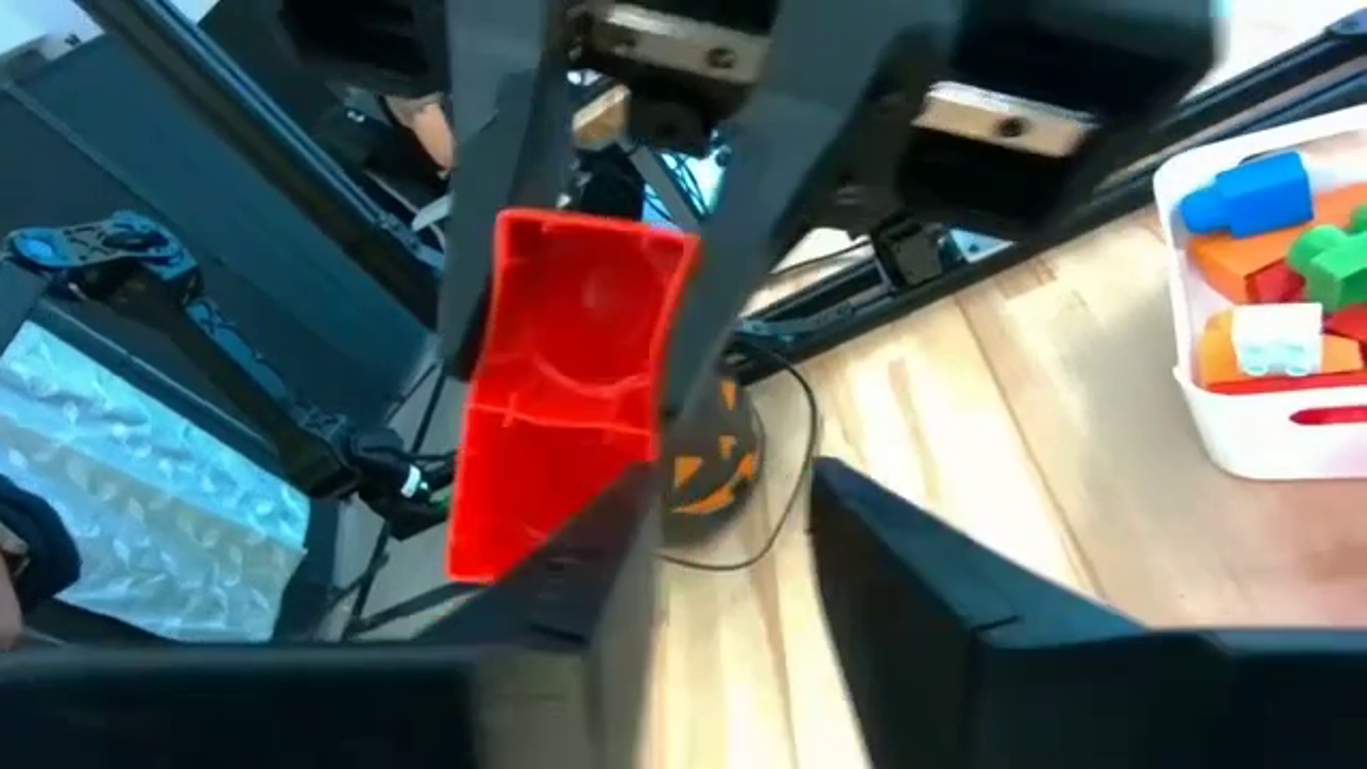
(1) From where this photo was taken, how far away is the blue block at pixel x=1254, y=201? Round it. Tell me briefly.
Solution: Around 16 in.
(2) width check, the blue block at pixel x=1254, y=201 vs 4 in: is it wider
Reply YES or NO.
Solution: NO
